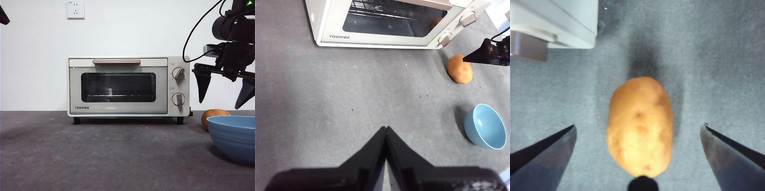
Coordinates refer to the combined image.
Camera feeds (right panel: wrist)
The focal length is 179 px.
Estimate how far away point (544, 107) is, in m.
0.220
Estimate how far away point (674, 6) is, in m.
0.196
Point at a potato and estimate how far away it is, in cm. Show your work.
Location: (641, 125)
Opposite edges: (638, 176), (641, 77)
Apparent size = √((641 - 638)² + (176 - 77)²) = 99 px
Real size ≈ 8.7 cm
Depth = focal length × real size / apparent size = 179 × 8.7 / 99 = 15.7 cm
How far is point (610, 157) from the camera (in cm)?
21.0
